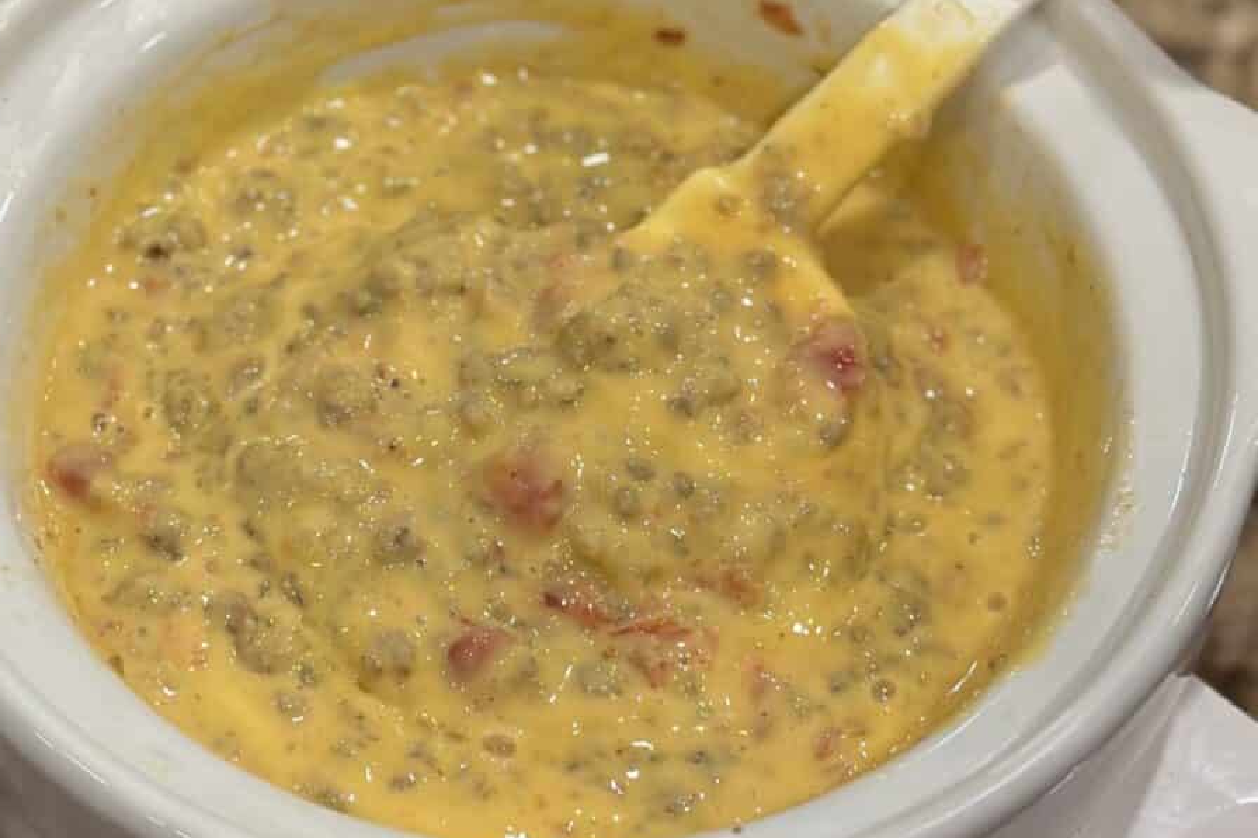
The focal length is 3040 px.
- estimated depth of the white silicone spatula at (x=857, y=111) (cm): 41.4
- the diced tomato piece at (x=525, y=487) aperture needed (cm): 0.9
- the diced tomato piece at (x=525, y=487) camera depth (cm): 38.5
